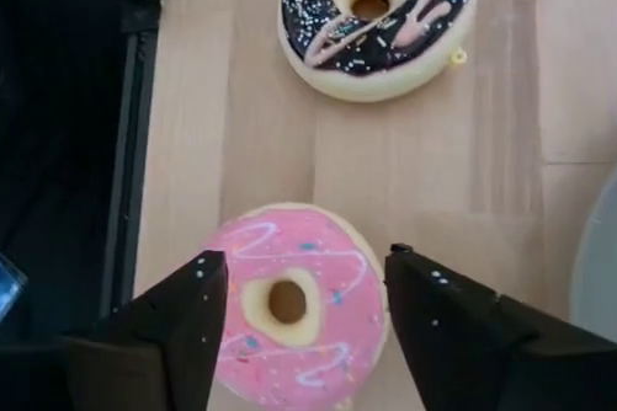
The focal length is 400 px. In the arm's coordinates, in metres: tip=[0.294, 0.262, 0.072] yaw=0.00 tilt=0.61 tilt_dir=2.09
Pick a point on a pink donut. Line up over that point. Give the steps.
Pink donut: pixel (297, 307)
Where the gripper would land: (334, 257)
Offset right in the image ≈ -0.018 m
Offset up in the image ≈ -0.020 m
Image right, in the arm's axes = (cos(yaw), sin(yaw)) = (cos(0.00), sin(0.00)) = (1.000, 0.000)
Image up, in the arm's axes = (-sin(yaw), cos(yaw)) = (0.000, 1.000)
Move = offset right * image right + offset up * image up = -0.018 * (1.000, 0.000) + (-0.020) * (0.000, 1.000) = (-0.018, -0.020) m
New position = tip + move = (0.294, 0.262) + (-0.018, -0.020) = (0.276, 0.242) m
Length of the move = sqrt((-0.018)^2 + (-0.020)^2) = 0.027 m
Lined up already (within 0.02 m)? 0.027 >= 0.02, so no
